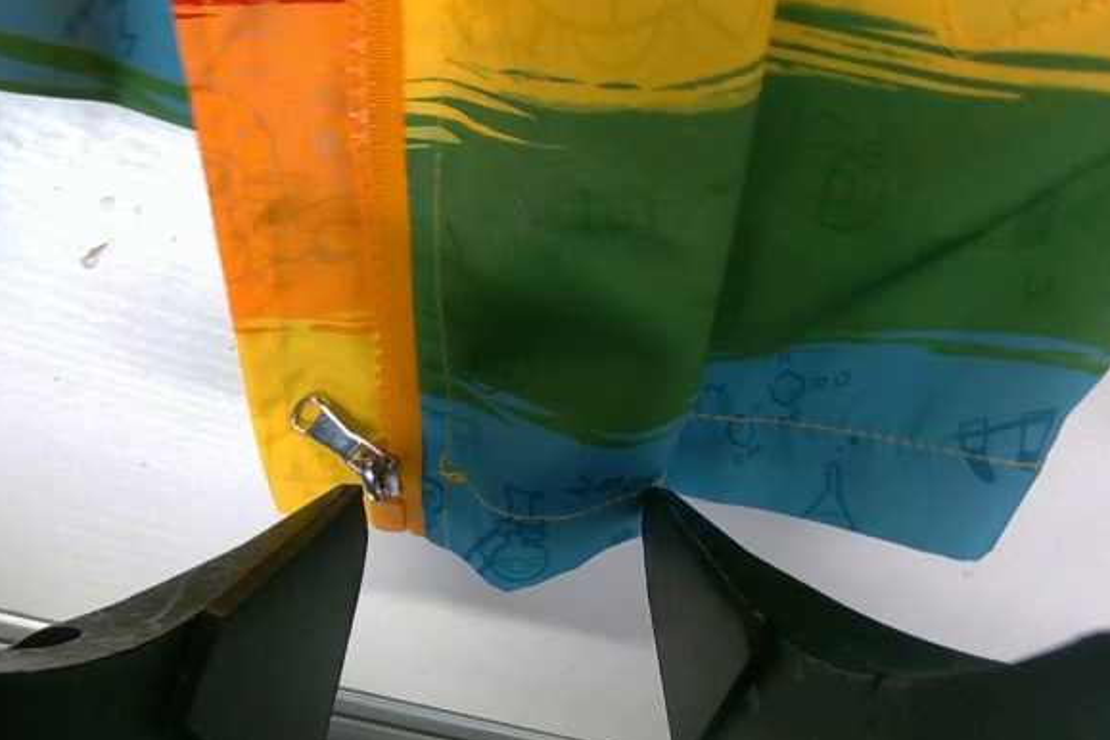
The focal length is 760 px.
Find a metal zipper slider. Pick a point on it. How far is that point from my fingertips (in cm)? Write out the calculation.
Where the fingertips would meet: pixel (501, 505), depth ≈ 14.9 cm
Metal zipper slider: pixel (346, 445), depth ≈ 15.8 cm
Forward = object depth - fingertip depth = 15.8 - 14.9 = 0.9 cm
Right of the fingertips ≈ -3.3 cm
Down from the fingertips ≈ -1.1 cm
Distance = sqrt(forward^2 + right^2 + down^2) = sqrt(0.9^2 + (-3.3)^2 + (-1.1)^2) = 3.6 cm
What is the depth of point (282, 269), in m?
0.14
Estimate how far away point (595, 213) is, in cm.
11.7
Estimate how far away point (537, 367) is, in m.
0.14
